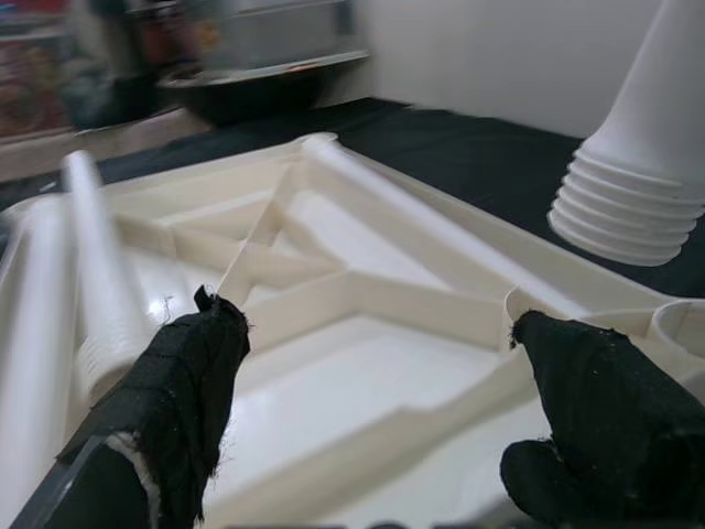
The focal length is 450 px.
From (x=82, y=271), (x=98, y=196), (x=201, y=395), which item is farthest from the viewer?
(x=98, y=196)

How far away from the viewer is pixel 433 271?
314 mm

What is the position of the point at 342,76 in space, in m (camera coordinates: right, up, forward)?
(-0.031, 0.363, 0.861)

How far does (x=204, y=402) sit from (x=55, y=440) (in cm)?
17.5

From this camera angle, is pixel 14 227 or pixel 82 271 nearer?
pixel 82 271

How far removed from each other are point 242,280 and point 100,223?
14.0 centimetres

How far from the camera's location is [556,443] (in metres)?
0.090

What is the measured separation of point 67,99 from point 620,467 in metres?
1.068

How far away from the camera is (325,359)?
0.253m

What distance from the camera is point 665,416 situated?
2.49 inches

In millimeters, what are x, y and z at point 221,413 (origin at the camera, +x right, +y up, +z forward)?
(-26, -28, 87)

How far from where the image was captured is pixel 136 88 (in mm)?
931

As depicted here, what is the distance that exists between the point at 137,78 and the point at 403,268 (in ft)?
2.871

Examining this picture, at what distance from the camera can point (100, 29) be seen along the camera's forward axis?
869 millimetres

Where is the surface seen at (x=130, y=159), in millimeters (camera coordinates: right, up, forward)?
(-362, 170, 712)

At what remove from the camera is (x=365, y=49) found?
0.818 meters

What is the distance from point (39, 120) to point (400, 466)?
39.59 inches

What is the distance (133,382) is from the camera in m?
0.068

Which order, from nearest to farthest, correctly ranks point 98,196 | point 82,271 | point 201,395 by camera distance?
point 201,395 < point 82,271 < point 98,196

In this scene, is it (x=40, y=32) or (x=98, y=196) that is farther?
(x=40, y=32)

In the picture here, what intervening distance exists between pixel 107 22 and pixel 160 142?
239mm

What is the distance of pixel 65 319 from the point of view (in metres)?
0.274

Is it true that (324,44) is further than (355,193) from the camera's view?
Yes
